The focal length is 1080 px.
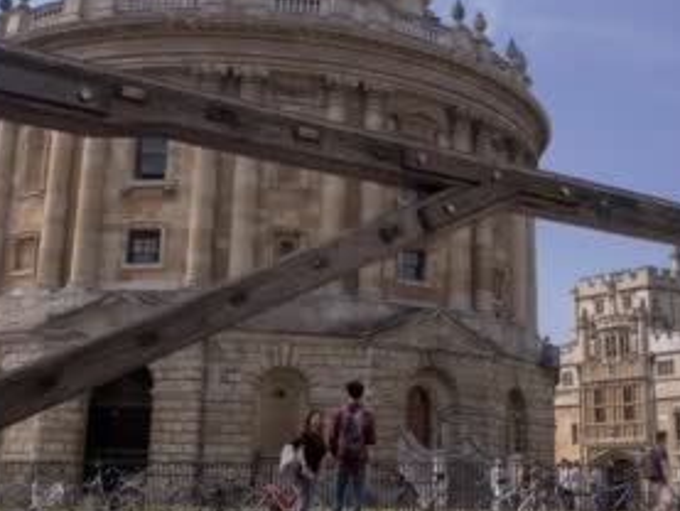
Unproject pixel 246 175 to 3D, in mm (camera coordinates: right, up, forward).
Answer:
(-3109, 2687, 36283)

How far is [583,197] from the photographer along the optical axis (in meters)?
4.58

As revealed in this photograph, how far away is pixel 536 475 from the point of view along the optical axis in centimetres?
2818

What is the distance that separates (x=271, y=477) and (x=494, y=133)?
1828 cm

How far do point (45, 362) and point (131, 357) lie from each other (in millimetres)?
270

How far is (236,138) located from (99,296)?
31883 mm

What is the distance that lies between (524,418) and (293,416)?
8.93 meters

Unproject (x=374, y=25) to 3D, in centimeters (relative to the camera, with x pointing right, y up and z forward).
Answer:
(118, 787, 3664)

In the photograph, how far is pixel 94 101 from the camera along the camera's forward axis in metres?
3.52

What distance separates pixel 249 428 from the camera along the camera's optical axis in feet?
112

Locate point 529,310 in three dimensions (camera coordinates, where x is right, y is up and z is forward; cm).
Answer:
(733, -213, 4166)

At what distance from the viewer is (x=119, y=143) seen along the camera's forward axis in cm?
3797

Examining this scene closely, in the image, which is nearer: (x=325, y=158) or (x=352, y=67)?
(x=325, y=158)

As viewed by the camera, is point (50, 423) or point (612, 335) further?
point (612, 335)

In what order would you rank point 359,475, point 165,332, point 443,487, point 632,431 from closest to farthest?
point 165,332 → point 359,475 → point 443,487 → point 632,431

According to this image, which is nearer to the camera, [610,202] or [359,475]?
[610,202]

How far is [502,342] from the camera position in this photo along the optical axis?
124 ft

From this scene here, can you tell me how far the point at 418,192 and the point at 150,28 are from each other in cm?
3328

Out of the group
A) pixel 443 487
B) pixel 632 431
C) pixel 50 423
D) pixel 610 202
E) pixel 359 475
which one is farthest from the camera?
pixel 632 431

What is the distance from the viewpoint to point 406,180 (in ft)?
13.5

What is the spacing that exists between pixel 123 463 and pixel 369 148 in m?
31.3

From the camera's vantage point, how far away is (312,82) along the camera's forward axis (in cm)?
3640

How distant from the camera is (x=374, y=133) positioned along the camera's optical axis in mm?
4046
